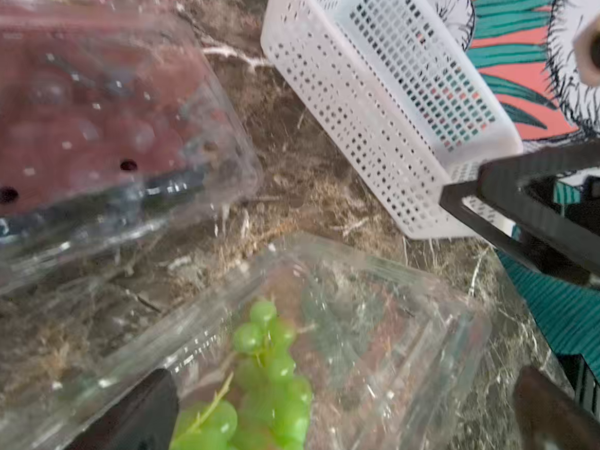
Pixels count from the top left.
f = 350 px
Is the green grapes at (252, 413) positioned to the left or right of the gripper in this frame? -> My answer: left.
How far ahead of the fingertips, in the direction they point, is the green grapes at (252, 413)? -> 60 millimetres along the approach axis.
